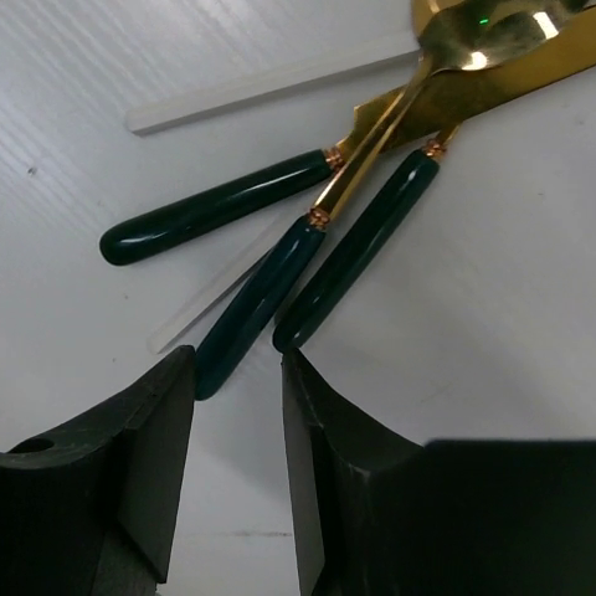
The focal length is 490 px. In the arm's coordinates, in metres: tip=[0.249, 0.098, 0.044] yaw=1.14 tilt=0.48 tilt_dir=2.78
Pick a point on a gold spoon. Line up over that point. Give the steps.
Gold spoon: pixel (466, 36)
Where the gripper would land: (241, 324)
Gap right in the image ≈ 0.063 m
Gap up in the image ≈ 0.090 m
Image right, in the arm's axes = (cos(yaw), sin(yaw)) = (cos(1.14), sin(1.14)) = (0.418, 0.909)
Image up, in the arm's axes = (-sin(yaw), cos(yaw)) = (-0.909, 0.418)
Move = gap right × image right + gap up × image up = 0.063 × (0.418, 0.909) + 0.090 × (-0.909, 0.418) = (-0.055, 0.095) m
Goal = tip + move = (0.249, 0.098) + (-0.055, 0.095) = (0.194, 0.193) m
Length of the move = √((-0.055)² + 0.095²) = 0.110 m
Already lined up (within 0.02 m)? 0.110 ≥ 0.02, so no
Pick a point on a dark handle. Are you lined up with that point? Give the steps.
Dark handle: pixel (154, 232)
Where the gripper would land: (241, 324)
Gap right in the image ≈ -0.029 m
Gap up in the image ≈ 0.032 m
Image right, in the arm's axes = (cos(yaw), sin(yaw)) = (cos(1.14), sin(1.14)) = (0.418, 0.909)
Image up, in the arm's axes = (-sin(yaw), cos(yaw)) = (-0.909, 0.418)
Move = gap right × image right + gap up × image up = -0.029 × (0.418, 0.909) + 0.032 × (-0.909, 0.418) = (-0.041, -0.013) m
Goal = tip + move = (0.249, 0.098) + (-0.041, -0.013) = (0.208, 0.085) m
Length of the move = √((-0.041)² + (-0.013)²) = 0.043 m
Lined up (within 0.02 m)? 0.043 ≥ 0.02, so no
